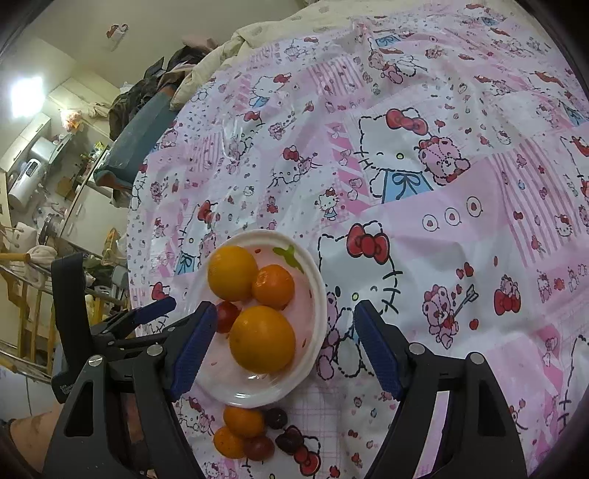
Q1. Does the spot at (316, 312) lie beyond 110 mm of the camera?
A1. yep

Q2. Going by depth from the camera, is the spot at (298, 169) the nearer one relative to the spot at (211, 325)?
A2. nope

Q3. Work out how far the spot at (444, 124) is from the camera's viewpoint. Use mm. Number only.
A3. 175

Q4. Estimate depth: the spot at (218, 342). Use mm. Number only.
A4. 257

Q5. Camera-to-spot at (337, 437) range? Use mm. Number only.
A5. 141

